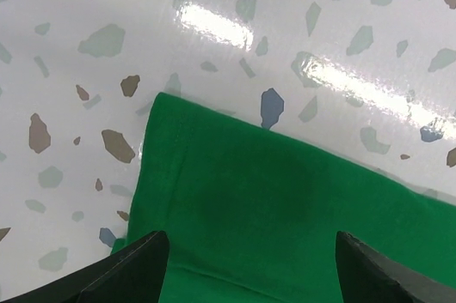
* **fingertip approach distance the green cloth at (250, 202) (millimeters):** 36
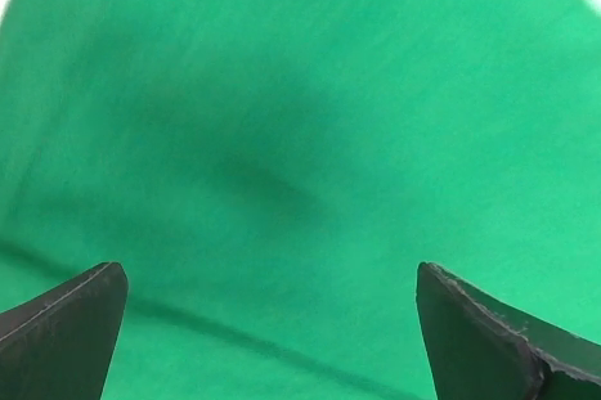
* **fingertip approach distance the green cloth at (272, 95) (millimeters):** 62
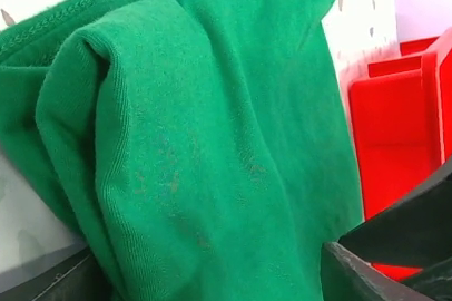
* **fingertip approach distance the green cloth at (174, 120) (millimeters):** 23
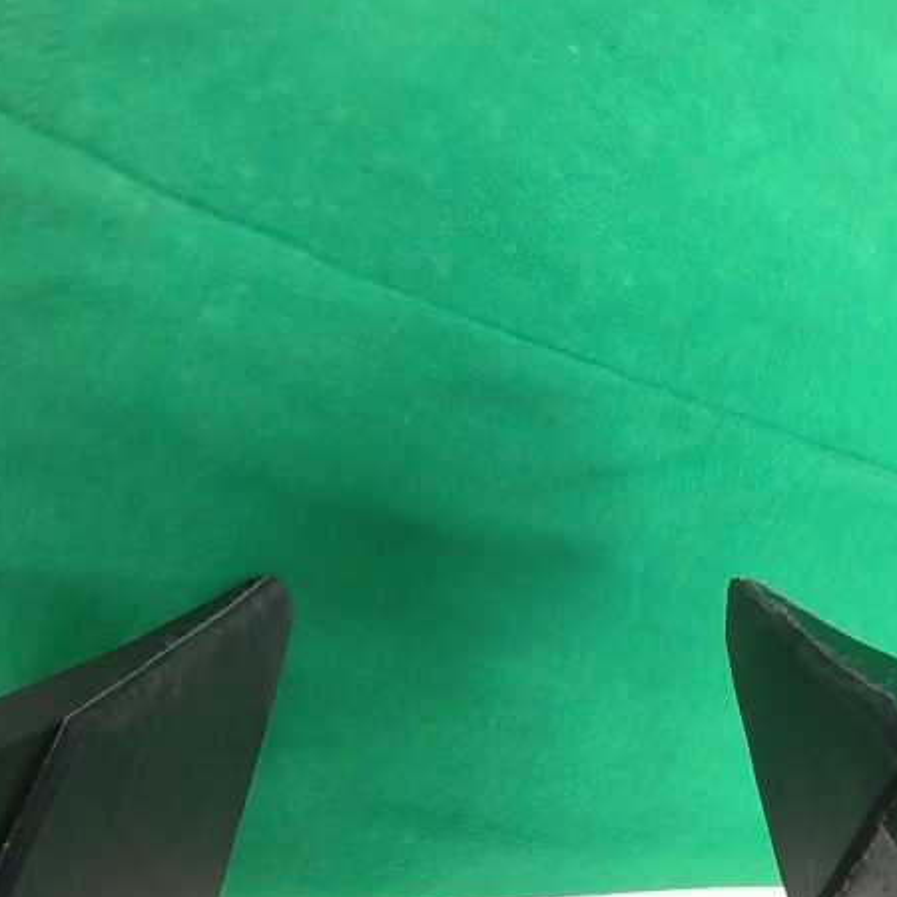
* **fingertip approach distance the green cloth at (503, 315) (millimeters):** 48
